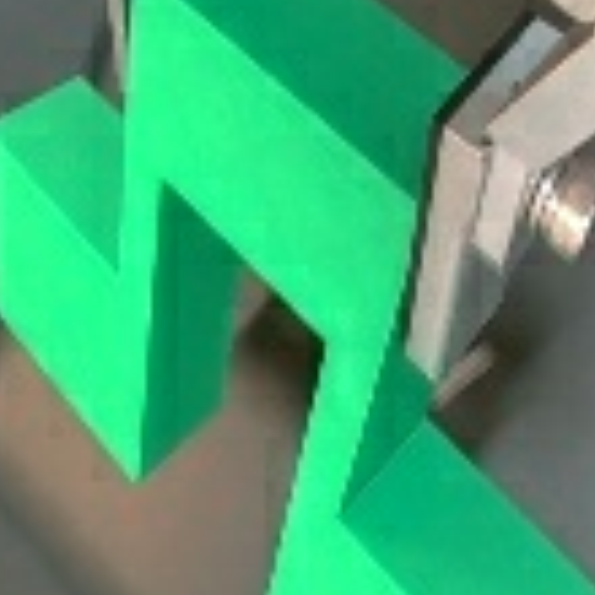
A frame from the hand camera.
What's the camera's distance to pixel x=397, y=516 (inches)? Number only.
6.5
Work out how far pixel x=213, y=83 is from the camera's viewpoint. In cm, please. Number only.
14.1
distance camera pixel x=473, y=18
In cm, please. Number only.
41.3
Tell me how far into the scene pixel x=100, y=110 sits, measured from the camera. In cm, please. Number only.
21.1
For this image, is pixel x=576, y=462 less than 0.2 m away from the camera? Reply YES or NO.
NO.
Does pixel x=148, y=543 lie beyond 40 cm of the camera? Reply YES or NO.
YES.
